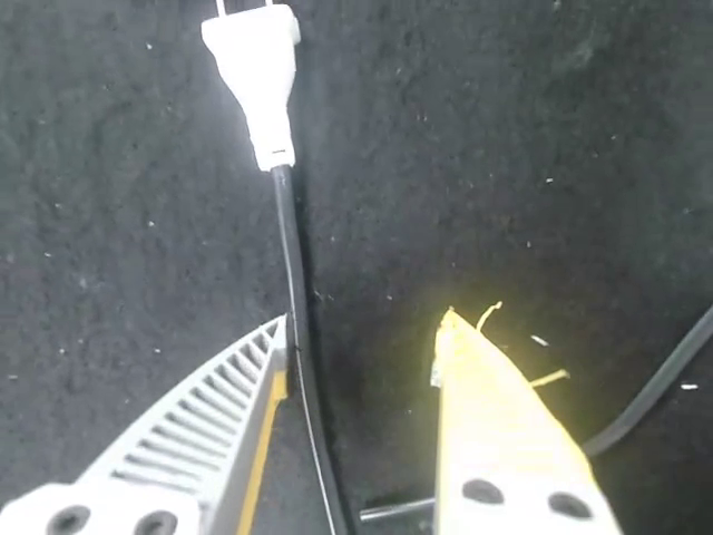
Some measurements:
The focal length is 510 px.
How far does the camera sit from pixel [228, 103]?
(1) 0.018 m (2) 0.148 m (3) 0.036 m (4) 0.073 m
Answer: (2)
Order pixel [352, 117] and pixel [195, 406] by distance to the camera: which is closest?
(1) pixel [195, 406] (2) pixel [352, 117]
Answer: (1)
Give the 3D distance separating the loose plug near [256, 67] and pixel [192, 229].
(1) 0.048 m (2) 0.027 m
Answer: (1)
dist pixel [195, 406] to pixel [387, 454]?
(1) 0.062 m (2) 0.029 m (3) 0.013 m (4) 0.006 m
Answer: (1)
